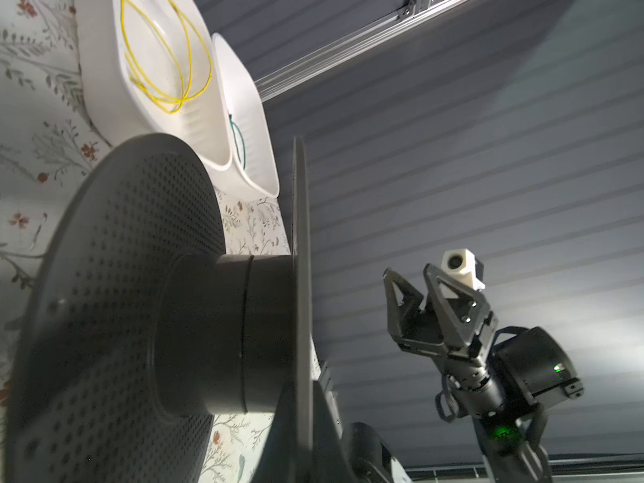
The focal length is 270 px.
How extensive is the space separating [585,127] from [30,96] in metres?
0.884

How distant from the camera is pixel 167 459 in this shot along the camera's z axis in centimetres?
11.0

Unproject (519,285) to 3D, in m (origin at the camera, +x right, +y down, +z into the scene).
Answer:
(0.432, 0.090, 0.638)

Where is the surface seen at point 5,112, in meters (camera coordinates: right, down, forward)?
(-0.225, -0.086, 0.175)

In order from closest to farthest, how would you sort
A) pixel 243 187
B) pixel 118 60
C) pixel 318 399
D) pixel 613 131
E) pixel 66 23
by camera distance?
pixel 318 399 → pixel 118 60 → pixel 66 23 → pixel 243 187 → pixel 613 131

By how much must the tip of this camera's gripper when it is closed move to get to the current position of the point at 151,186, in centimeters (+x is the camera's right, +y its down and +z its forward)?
(-6.0, -7.1, 0.9)

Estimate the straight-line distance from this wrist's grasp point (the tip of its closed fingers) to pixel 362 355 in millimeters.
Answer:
670

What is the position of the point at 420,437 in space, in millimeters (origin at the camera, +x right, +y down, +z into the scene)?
(239, 448, 687)

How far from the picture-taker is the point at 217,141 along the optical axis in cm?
35.5

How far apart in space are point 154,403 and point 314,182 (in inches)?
26.35

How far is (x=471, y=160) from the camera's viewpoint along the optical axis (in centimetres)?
65.7

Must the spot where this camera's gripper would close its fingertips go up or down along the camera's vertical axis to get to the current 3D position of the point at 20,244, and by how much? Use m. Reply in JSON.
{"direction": "up", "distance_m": 0.049}

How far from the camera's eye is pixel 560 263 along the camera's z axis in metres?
0.620

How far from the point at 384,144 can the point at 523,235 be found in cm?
36.2

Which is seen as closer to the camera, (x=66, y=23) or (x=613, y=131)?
(x=66, y=23)

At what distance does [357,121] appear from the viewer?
71.3 cm

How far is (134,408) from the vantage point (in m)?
0.093

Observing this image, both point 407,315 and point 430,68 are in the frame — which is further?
point 430,68

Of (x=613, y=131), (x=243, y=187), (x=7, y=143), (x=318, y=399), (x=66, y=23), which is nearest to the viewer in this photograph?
(x=318, y=399)

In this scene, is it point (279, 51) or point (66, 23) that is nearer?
point (66, 23)

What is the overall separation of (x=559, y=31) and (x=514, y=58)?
89 mm

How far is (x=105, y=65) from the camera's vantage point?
0.676 feet

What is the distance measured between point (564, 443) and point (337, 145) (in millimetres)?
804

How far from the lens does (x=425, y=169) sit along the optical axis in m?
0.678

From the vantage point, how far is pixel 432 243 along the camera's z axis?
2.218ft

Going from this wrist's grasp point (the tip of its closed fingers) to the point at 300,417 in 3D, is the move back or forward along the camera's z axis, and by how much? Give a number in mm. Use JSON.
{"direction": "back", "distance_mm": 28}

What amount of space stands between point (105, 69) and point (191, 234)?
7.18 inches
